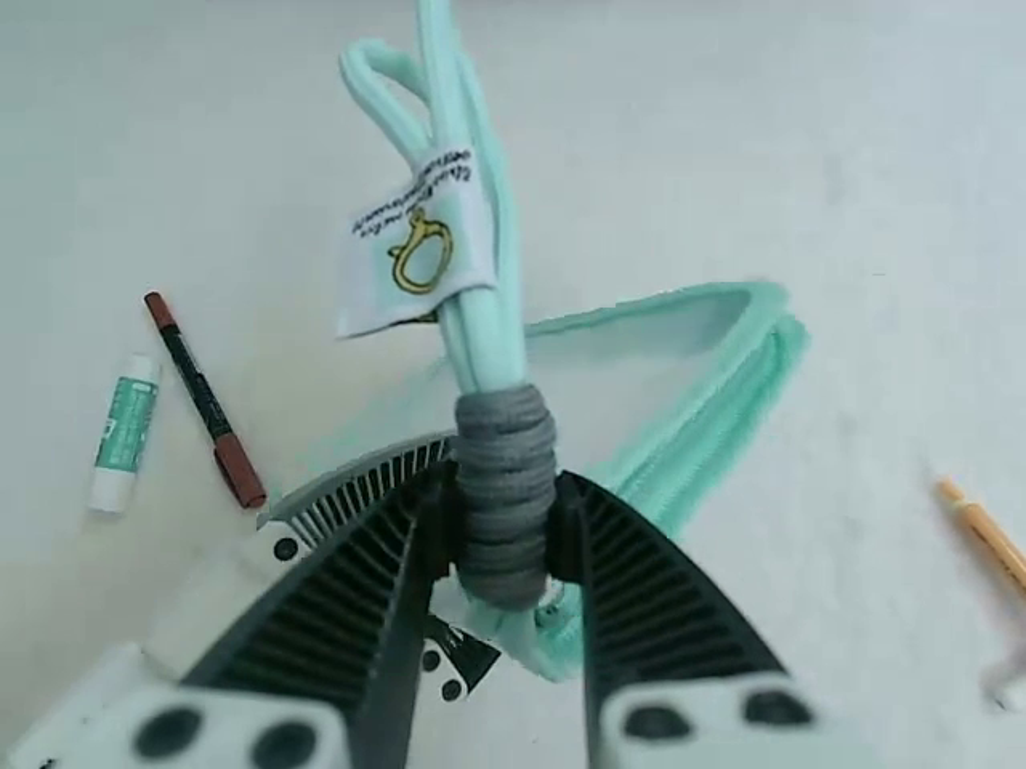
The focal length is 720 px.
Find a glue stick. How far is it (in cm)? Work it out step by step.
Position in the image: (122, 430)
Edges: (104, 514), (146, 356)
Apparent size = sqrt((146 - 104)^2 + (514 - 356)^2) = 163 px
Physical size ≈ 8.1 cm
Depth = focal length * physical size / apparent size = 720 * 8.1 / 163 = 35.8 cm
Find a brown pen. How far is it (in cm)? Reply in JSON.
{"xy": [201, 393], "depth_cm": 36.2}
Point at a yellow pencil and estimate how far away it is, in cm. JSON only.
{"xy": [981, 543], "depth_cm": 31.0}
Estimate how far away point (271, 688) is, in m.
0.081
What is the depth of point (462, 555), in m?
0.129
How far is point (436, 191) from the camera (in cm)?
12.8
